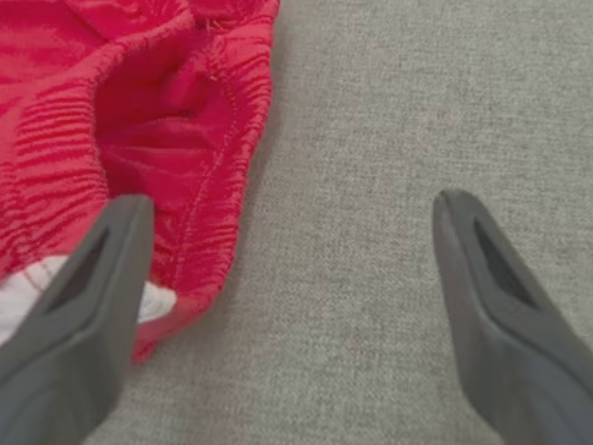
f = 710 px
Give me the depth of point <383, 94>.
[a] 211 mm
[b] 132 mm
a
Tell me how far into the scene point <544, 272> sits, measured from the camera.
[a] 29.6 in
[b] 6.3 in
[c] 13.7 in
b
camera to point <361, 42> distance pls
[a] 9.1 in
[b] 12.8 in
a
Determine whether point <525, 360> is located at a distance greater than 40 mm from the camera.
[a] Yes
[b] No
a
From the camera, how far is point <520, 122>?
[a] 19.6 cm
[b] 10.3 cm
a
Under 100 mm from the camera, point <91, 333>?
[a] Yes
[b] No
a
